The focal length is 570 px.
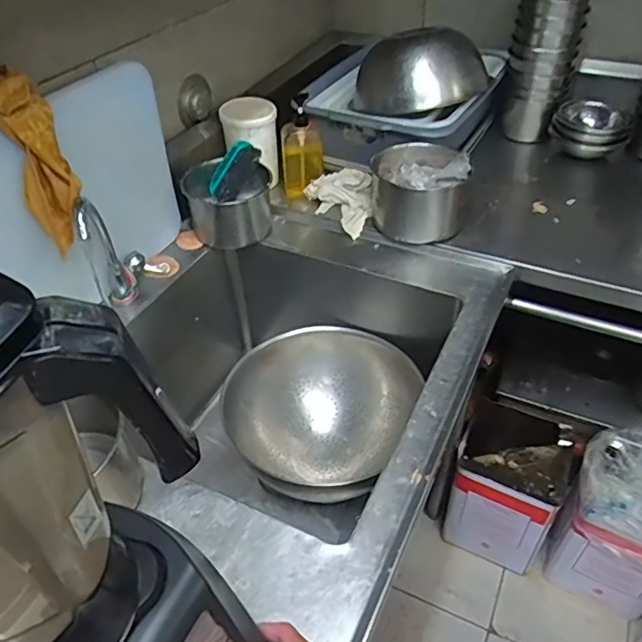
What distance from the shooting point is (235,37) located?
1.243 metres

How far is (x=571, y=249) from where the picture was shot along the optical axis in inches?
53.51

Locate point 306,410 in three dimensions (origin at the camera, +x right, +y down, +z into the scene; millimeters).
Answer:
(-31, 189, 1190)

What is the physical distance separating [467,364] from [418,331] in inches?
10.66

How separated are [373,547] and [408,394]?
0.484 m

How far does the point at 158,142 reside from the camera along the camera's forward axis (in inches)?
39.85

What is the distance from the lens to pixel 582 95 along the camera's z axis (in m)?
1.338

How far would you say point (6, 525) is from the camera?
309 millimetres

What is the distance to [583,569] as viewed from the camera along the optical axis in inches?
53.22

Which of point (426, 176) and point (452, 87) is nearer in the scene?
point (426, 176)

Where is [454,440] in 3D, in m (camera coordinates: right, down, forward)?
(0.318, 0.284, 1.337)

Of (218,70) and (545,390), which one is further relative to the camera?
(545,390)

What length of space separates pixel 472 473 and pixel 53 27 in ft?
3.871

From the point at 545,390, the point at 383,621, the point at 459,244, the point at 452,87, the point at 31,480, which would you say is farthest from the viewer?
the point at 545,390

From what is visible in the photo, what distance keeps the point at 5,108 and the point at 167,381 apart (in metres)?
0.608

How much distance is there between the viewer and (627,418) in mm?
1410

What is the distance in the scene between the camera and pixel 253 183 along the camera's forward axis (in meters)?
1.165

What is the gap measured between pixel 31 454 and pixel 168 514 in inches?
17.18

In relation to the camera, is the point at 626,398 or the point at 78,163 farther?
the point at 626,398

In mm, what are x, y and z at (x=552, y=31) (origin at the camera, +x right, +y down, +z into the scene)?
(503, -629, 1229)

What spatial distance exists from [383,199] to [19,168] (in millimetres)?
625

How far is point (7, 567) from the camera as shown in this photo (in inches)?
12.30

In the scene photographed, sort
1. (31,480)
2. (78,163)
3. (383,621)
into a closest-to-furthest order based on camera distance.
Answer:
(31,480)
(78,163)
(383,621)
